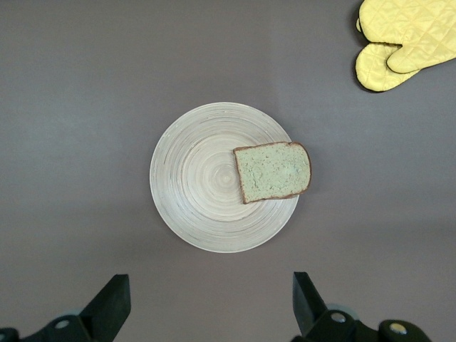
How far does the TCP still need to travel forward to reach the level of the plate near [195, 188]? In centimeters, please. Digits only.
41.6

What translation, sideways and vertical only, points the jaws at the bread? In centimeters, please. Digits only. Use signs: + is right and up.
[9.6, 3.9]

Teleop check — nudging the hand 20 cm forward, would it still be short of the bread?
Yes

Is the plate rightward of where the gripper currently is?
No

